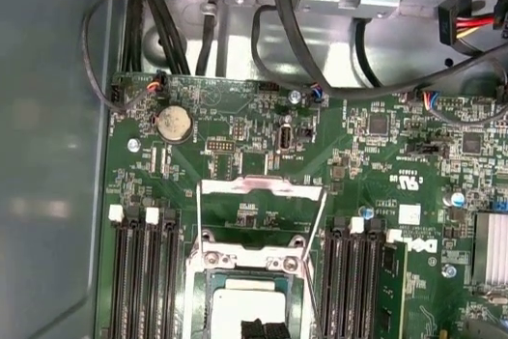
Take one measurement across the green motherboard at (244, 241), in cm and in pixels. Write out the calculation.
Real span ≈ 22.5 cm
Edges: (102, 236), (473, 249)
Span in pixels = √((473 − 102)² + (249 − 236)²) = 371 px
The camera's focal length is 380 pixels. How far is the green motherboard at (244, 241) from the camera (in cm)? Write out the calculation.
Depth = focal length × real span / span in pixels = 380 × 22.5 / 371 = 23.0 cm
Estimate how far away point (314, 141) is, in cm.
23.0
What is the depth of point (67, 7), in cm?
17.2
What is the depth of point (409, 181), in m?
0.230
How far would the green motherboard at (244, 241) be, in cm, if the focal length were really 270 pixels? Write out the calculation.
Depth = focal length × real span / span in pixels = 270 × 22.5 / 371 = 16.4 cm
